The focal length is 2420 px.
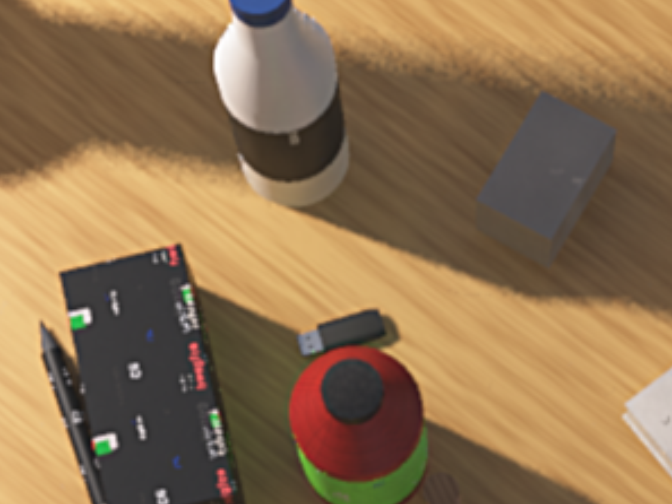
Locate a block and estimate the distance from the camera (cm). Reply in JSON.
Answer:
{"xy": [544, 179], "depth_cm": 128.2}

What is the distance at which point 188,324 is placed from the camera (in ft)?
4.079

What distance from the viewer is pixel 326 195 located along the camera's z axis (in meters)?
1.338

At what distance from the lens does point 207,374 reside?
48.61 inches

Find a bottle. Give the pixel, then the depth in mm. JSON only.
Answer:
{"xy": [360, 430], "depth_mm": 1170}

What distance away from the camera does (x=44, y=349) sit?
4.302 ft

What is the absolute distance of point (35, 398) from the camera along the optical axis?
131.3 centimetres

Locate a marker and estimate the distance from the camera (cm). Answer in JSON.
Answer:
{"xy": [75, 423], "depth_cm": 129.5}

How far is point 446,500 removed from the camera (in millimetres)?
1218
